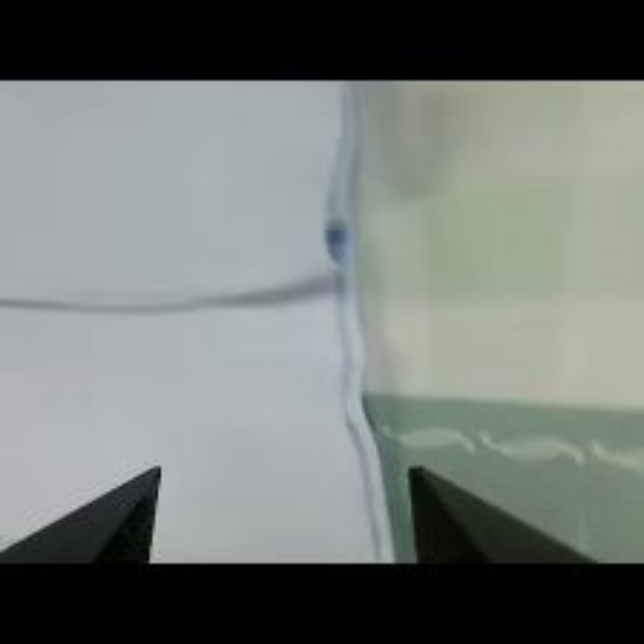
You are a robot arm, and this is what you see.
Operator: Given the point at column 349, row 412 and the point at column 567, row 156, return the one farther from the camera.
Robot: The point at column 349, row 412
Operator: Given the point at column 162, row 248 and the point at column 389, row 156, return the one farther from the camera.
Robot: The point at column 162, row 248
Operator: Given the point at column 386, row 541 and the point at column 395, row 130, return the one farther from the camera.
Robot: The point at column 386, row 541
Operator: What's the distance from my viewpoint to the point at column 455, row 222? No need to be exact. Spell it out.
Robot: Twenty centimetres
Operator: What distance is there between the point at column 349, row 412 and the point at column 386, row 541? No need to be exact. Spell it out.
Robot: Seven centimetres
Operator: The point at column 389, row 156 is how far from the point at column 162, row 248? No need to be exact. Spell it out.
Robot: Ten centimetres
